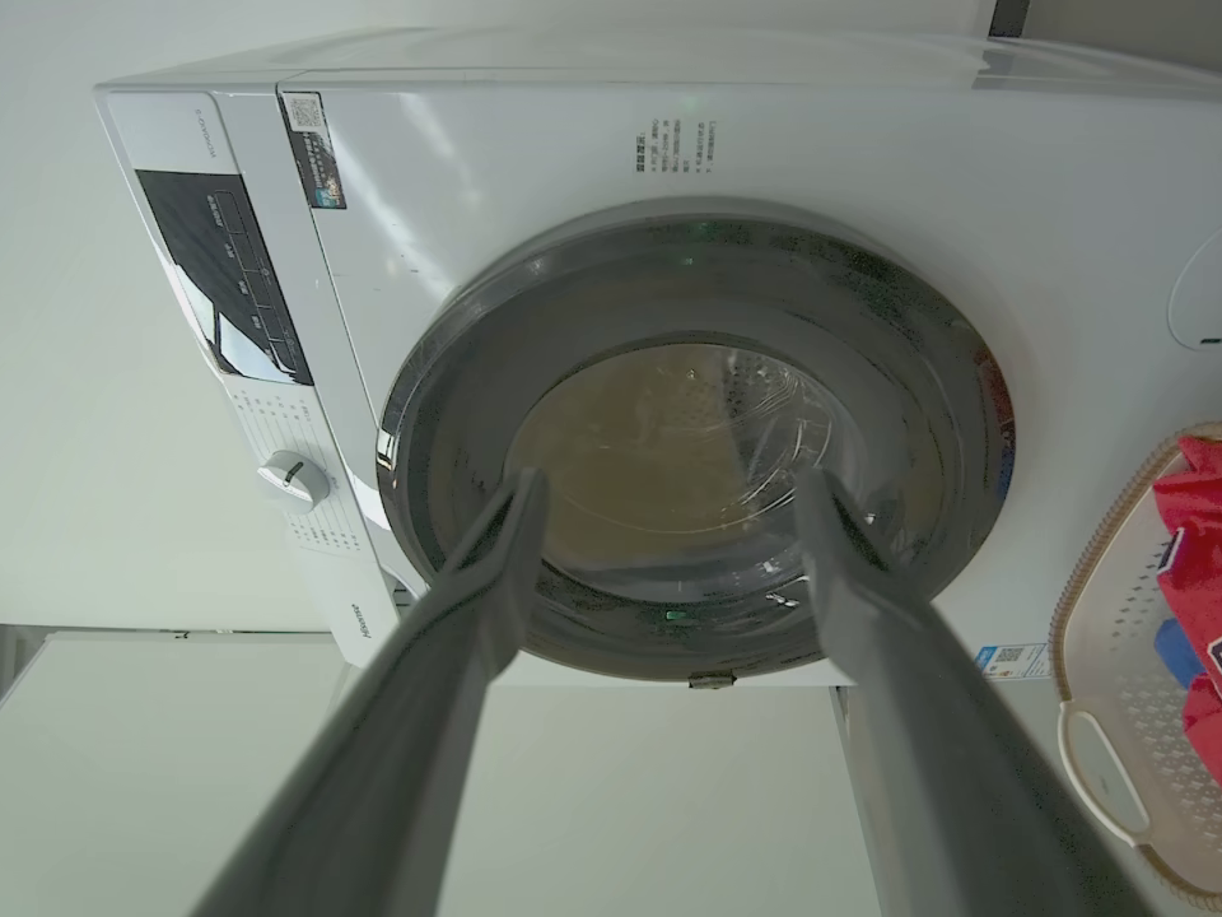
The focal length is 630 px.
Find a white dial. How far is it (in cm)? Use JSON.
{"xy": [294, 482], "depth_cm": 52.0}
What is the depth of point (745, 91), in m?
0.349
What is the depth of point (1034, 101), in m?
0.356
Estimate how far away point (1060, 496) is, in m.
0.546
